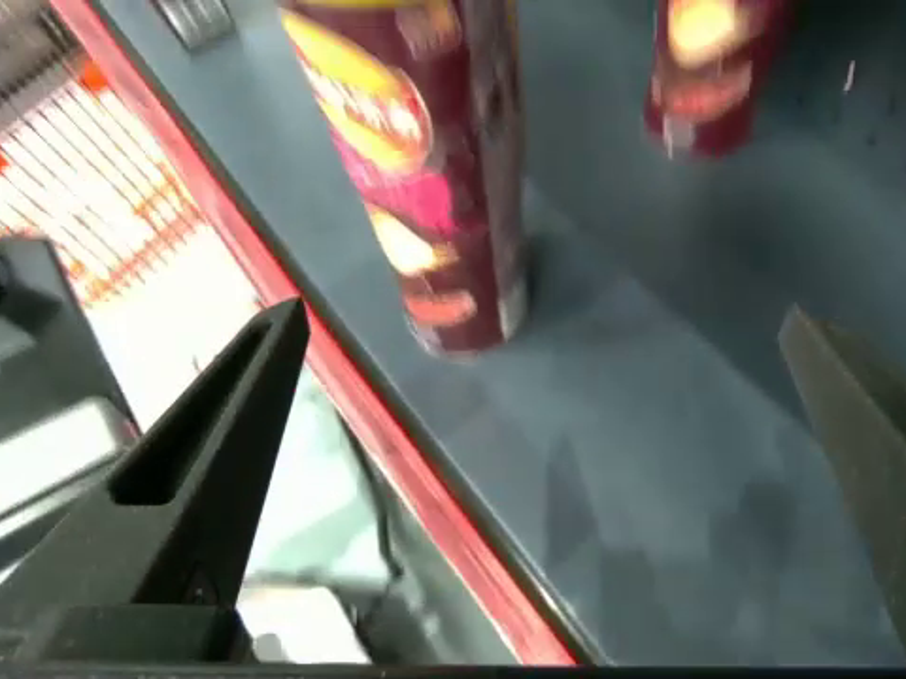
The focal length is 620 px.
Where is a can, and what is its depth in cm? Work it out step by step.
Pixel: (716, 34)
Edge pixels: (652, 69), (761, 82)
Size in the image = √((761 - 652)² + (82 - 69)²) = 110 px
Real size ≈ 6.0 cm
Depth = focal length × real size / size in the image = 620 × 6.0 / 110 = 33.8 cm
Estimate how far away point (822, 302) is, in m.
0.327
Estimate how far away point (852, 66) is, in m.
0.353
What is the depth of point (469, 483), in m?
0.296
